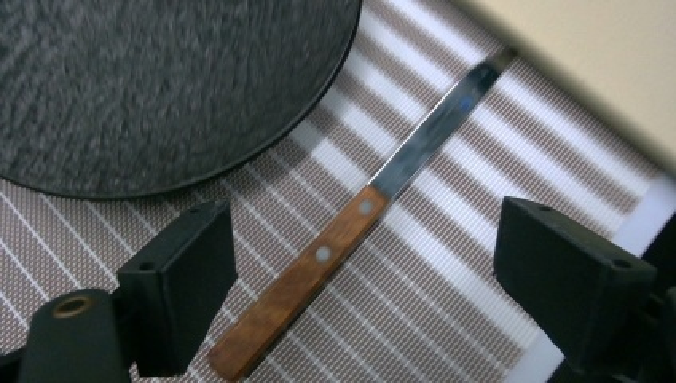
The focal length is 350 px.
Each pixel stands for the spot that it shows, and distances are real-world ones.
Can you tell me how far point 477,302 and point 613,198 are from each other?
0.09m

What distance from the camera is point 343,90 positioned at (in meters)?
0.18

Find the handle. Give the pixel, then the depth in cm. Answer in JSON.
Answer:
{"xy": [303, 280], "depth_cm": 14.9}

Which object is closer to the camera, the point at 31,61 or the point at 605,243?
the point at 605,243

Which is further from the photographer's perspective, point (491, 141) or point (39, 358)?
point (491, 141)

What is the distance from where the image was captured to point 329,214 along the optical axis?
0.17 metres

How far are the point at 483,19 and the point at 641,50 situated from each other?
0.09 meters

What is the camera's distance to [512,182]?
6.66 inches

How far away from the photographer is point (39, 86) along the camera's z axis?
16.3cm

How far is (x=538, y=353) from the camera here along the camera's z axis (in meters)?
0.15

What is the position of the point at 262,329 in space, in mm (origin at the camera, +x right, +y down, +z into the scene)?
(-32, 57, 144)

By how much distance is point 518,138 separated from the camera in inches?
6.87

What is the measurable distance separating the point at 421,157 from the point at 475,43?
7.3cm

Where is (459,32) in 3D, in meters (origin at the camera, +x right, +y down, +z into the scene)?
(0.066, -0.087, 0.188)

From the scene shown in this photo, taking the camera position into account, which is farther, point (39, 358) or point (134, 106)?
point (134, 106)

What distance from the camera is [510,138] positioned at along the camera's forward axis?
0.17 meters

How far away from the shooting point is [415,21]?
19.1cm

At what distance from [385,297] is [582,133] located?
0.13m
